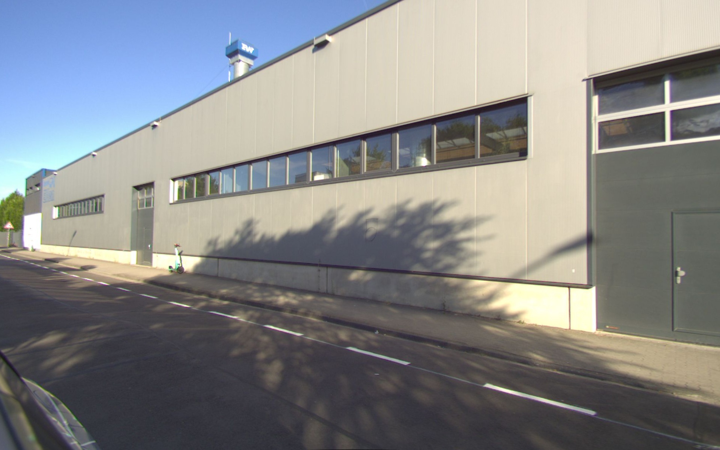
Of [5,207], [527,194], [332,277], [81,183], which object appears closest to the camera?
[527,194]

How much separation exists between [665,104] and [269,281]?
34.9ft

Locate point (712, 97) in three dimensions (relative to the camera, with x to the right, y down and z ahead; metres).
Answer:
(5.39, -1.84, 5.62)

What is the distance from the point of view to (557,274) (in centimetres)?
662

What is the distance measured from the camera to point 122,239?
70.9 feet

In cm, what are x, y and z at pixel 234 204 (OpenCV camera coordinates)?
(-441, -68, 1376)

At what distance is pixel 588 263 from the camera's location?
633 cm

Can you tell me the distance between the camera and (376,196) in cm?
938

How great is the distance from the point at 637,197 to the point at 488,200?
2.38 meters

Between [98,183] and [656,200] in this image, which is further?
[98,183]

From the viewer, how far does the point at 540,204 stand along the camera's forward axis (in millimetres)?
6856

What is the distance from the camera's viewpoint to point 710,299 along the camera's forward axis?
553 cm

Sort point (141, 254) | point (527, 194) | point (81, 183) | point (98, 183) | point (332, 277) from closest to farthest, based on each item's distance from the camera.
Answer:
1. point (527, 194)
2. point (332, 277)
3. point (141, 254)
4. point (98, 183)
5. point (81, 183)

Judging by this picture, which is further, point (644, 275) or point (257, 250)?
point (257, 250)

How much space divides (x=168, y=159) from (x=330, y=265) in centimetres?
1173

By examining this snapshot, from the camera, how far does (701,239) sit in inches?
222

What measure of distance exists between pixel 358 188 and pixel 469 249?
3.41 meters

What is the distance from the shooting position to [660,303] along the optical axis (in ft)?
19.4

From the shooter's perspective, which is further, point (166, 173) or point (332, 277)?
point (166, 173)

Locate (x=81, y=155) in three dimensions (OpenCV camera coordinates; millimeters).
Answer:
(-20913, -5102, 28630)

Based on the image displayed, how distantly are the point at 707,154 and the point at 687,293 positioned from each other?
2058 mm

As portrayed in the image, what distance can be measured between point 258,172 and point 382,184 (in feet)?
51.3

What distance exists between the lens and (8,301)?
25.1 feet
